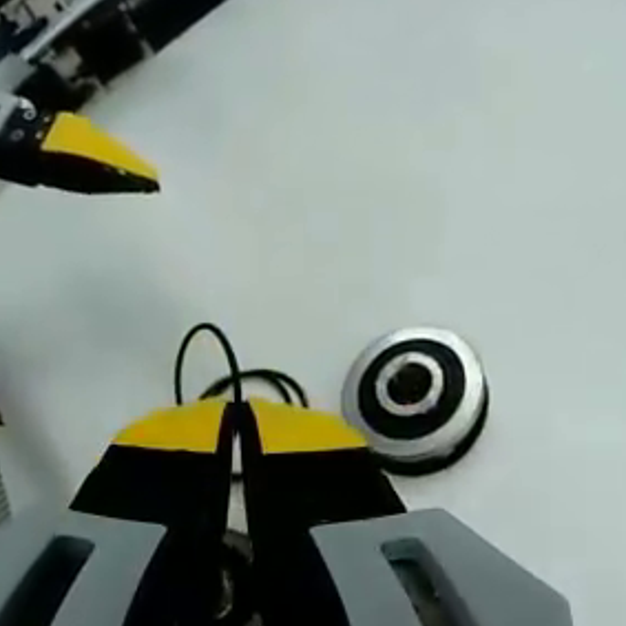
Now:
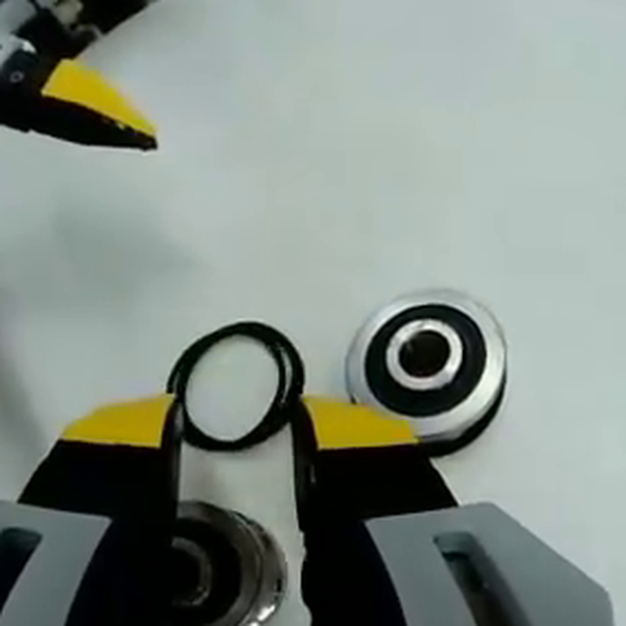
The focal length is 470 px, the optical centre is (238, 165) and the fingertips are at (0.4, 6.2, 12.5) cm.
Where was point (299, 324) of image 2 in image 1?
[301, 363]
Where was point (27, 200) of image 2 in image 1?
[41, 256]
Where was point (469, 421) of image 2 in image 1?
[452, 442]
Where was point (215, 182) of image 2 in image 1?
[217, 229]
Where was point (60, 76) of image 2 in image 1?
[61, 129]
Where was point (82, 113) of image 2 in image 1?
[85, 164]
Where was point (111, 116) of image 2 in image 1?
[112, 163]
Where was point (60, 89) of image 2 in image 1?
[62, 142]
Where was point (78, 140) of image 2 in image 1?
[83, 190]
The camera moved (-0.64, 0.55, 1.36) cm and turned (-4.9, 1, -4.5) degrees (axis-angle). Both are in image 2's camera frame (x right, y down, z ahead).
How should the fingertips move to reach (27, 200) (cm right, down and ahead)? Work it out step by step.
Match in image 1: (41, 256)
Lens distortion: too large to triangulate
Depth by eye: about 30.5 cm
Right of the camera: about -14.8 cm
Down from the camera: about 2.4 cm
From the fingertips = (right, down, depth) - fingertips = (-14.8, 2.4, 30.5) - (0.4, 6.2, 12.5) = (-15.2, -3.8, 18.0) cm
If I closed now, would that point be between the fingertips? no
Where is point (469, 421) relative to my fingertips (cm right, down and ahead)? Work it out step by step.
Match in image 1: (452, 442)
Lens distortion: too large to triangulate
Depth by eye: about 9.1 cm
Right of the camera: about 5.6 cm
Down from the camera: about 6.2 cm
From the fingertips = (right, down, depth) - fingertips = (5.6, 6.2, 9.1) - (0.4, 6.2, 12.5) = (5.2, 0.0, -3.4) cm
If I closed now, would that point be between the fingertips? no
